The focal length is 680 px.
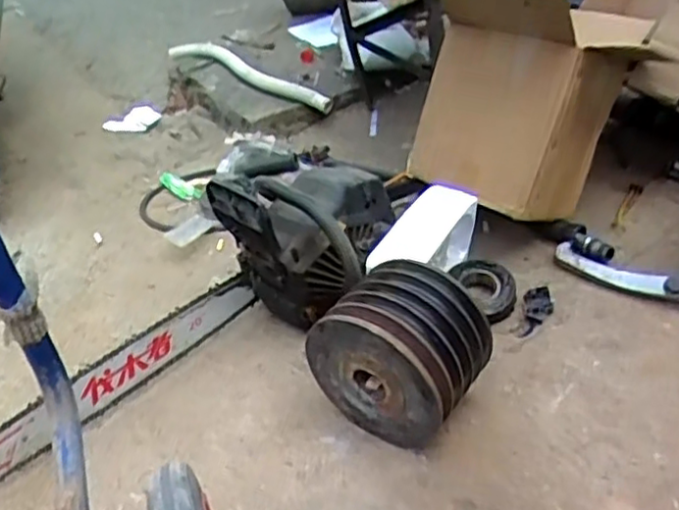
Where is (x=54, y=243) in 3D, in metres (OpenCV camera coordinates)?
(-0.492, -0.019, 1.175)

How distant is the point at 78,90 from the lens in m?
1.376

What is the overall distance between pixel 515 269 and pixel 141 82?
0.793 m

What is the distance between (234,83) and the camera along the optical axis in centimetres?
116.0

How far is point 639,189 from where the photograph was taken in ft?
2.926

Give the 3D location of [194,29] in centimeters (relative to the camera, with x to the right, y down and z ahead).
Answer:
(-24.7, -38.5, 116.3)

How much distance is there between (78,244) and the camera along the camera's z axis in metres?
1.170

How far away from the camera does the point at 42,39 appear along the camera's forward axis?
4.401 feet

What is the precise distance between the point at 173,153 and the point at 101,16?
0.938ft

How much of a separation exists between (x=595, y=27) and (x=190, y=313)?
65.5 cm

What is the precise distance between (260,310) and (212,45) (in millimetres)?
463

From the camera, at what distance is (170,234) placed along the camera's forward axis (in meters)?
1.129

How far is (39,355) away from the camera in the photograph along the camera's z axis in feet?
2.125

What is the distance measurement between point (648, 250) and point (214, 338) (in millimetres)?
622

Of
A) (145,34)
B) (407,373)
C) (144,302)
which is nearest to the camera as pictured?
(407,373)

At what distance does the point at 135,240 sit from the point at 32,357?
526mm

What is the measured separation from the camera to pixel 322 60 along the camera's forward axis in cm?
103.1

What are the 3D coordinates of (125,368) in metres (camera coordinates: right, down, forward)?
(-0.296, 0.157, 0.941)

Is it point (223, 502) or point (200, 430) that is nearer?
point (223, 502)

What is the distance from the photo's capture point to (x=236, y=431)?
3.081ft

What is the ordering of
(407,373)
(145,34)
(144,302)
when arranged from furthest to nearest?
(145,34), (144,302), (407,373)

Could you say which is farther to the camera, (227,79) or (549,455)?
(227,79)
